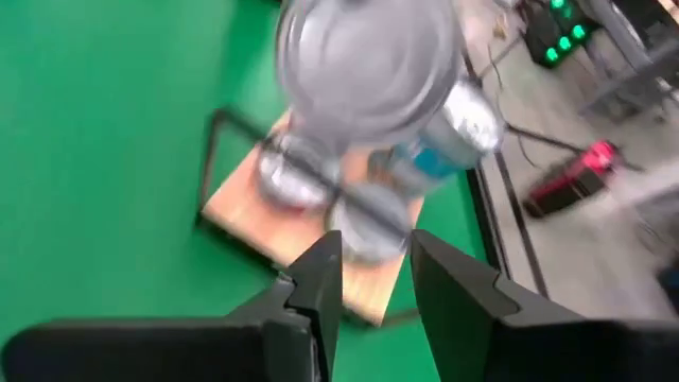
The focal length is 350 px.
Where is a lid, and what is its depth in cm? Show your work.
Pixel: (376, 244)
Opposite edges: (361, 183), (377, 261)
Apparent size = sqrt((377 - 361)^2 + (261 - 183)^2) = 80 px
Physical size: about 8.1 cm
Depth = focal length * physical size / apparent size = 350 * 8.1 / 80 = 35.4 cm
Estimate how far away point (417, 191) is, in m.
0.380
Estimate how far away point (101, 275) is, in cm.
28.9
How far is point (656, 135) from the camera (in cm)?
347.5
